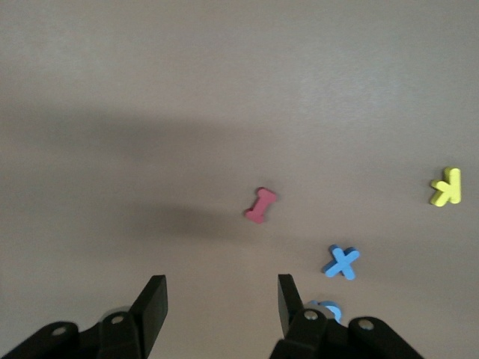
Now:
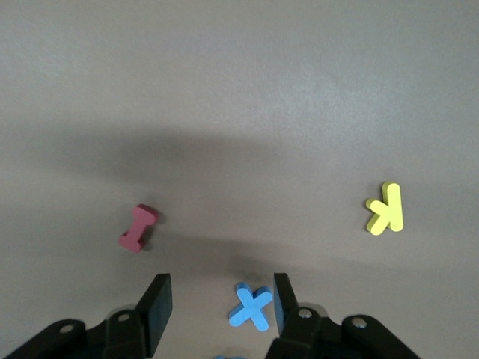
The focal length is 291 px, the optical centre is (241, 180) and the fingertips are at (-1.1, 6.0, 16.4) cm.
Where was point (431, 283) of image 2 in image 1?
out of view
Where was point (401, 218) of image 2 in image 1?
[459, 194]
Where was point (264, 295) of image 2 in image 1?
[353, 253]
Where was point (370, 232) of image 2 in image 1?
[434, 204]
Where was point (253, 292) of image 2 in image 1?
[343, 251]
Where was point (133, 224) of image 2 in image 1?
[258, 202]
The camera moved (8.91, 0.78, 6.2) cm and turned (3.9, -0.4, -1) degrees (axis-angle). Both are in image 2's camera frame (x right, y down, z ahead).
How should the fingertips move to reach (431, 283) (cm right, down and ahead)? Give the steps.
Match in image 1: out of view, so can't triangulate
Estimated depth ≈ 20.3 cm
Right of the camera ≈ 13.5 cm
Down from the camera ≈ 7.3 cm
From the fingertips = (right, down, depth) - fingertips = (13.5, 7.3, 20.3) - (-1.1, 6.0, 16.4) = (14.6, 1.3, 3.9) cm
Would closing now pinch that exact spot? no
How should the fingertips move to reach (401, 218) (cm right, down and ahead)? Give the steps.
Match in image 1: (459, 194)
Lens distortion: small
Without the rotation = (459, 194) rotated by (-3.9, 0.4, 1) degrees = (463, 218)
Parallax in x = 463 - 401 = 62 px
Pixels from centre = 463 - 241 = 222 px
Depth = (focal length × move right - pixels from centre × move ahead) / parallax = (291 × 8.91 - 222 × 6.2) / 62 = (2592.81 - 1376.4) / 62 = 1216.41 / 62 = 19.6 cm
Right of the camera ≈ 11.0 cm
Down from the camera ≈ 2.6 cm
From the fingertips = (right, down, depth) - fingertips = (11.0, 2.6, 19.6) - (-1.1, 6.0, 16.4) = (12.1, -3.4, 3.2) cm
Would closing now pinch that exact spot? no
